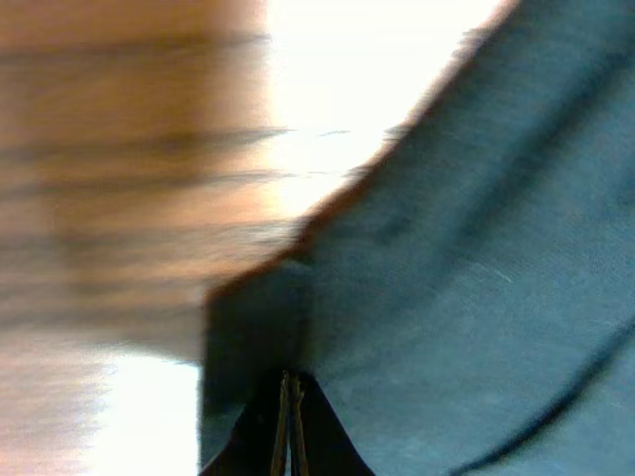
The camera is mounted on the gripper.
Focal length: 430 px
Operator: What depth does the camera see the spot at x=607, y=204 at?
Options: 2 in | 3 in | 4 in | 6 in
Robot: 4 in
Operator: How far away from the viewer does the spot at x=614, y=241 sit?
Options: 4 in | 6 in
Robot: 4 in
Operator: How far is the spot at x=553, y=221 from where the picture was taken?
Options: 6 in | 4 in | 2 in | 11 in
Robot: 4 in
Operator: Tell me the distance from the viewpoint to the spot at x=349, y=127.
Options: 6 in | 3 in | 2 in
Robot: 3 in
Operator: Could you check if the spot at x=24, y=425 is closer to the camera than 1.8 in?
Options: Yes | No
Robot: No
